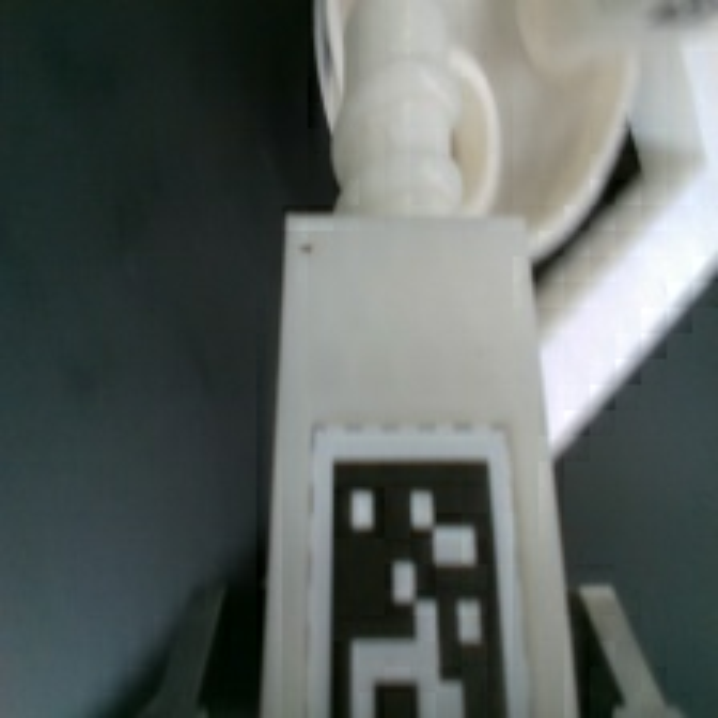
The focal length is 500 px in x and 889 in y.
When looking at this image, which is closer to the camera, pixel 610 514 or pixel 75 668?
pixel 75 668

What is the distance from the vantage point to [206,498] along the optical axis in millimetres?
168

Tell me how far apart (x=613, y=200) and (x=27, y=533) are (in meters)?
0.210

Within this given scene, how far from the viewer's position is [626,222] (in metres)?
0.171

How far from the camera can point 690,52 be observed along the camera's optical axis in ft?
0.545

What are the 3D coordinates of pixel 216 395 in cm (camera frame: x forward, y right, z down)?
(16.7, -4.9, 0.8)

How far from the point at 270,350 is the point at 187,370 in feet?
0.088

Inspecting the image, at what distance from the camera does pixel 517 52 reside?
0.567 ft

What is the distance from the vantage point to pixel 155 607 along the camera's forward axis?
16.6 cm

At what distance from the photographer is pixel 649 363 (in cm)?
19.8

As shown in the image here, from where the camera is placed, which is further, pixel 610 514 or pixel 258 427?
pixel 610 514

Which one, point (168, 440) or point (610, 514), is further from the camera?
point (610, 514)

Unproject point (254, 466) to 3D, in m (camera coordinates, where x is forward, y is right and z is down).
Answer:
(0.171, -0.037, 0.021)

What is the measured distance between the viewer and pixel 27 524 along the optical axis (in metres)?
0.158

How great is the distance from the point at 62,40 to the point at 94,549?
90 millimetres

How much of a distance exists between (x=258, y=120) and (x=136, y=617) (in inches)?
3.91

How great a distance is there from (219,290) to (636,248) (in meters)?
0.136

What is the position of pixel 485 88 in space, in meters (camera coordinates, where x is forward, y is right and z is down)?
(0.163, 0.039, -0.048)

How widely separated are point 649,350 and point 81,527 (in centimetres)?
20.6

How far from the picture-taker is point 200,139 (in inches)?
6.44

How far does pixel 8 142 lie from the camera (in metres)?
0.153
